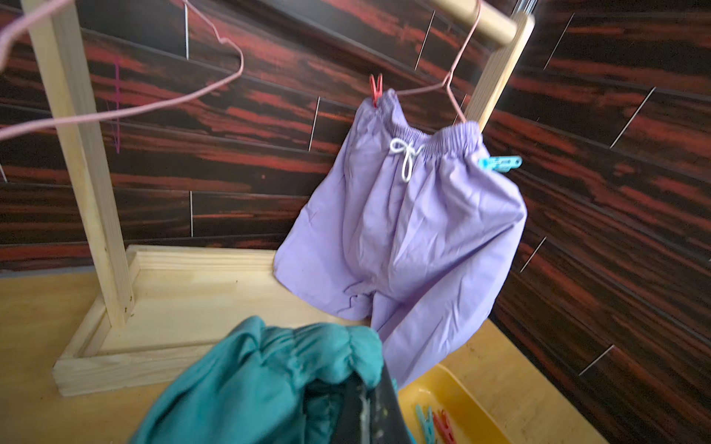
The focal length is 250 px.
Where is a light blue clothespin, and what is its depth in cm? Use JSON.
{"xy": [500, 164], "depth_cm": 32.4}
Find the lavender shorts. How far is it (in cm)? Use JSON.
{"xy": [398, 248], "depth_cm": 39.4}
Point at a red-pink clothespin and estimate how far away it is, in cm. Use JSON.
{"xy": [376, 91], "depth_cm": 48.1}
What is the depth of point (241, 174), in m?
0.527
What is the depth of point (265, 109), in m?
0.481
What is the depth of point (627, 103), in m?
0.510
